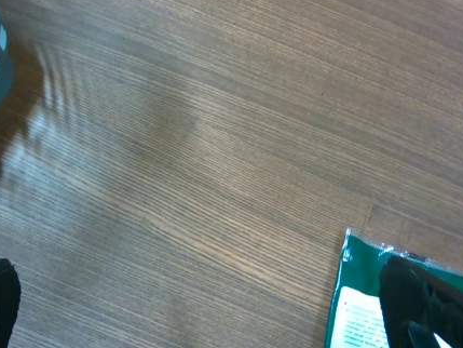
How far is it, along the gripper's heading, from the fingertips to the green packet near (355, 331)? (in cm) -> 10.2 centimetres.
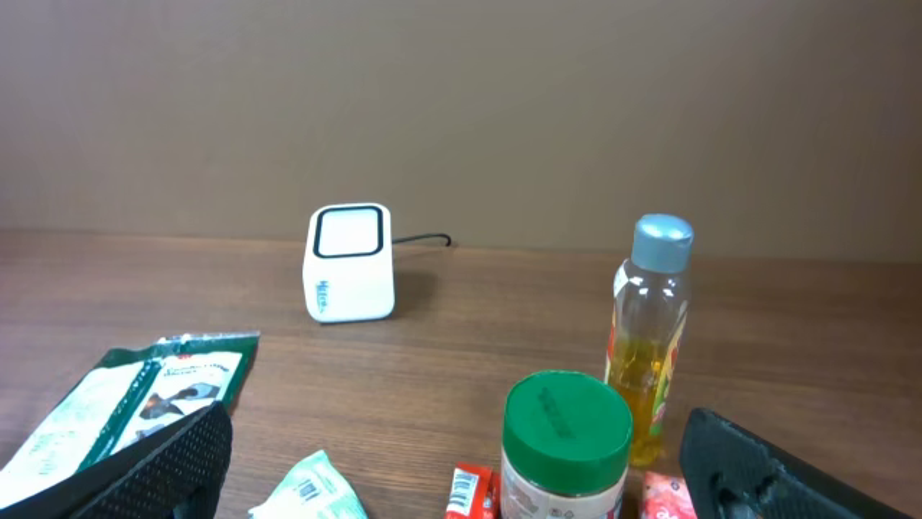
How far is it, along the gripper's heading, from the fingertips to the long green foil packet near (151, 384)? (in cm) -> 22.1 centimetres.
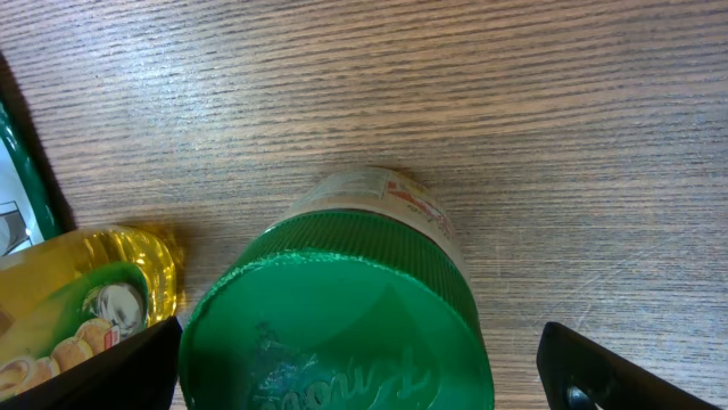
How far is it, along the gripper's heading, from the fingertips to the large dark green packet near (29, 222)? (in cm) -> 7.2 centimetres.
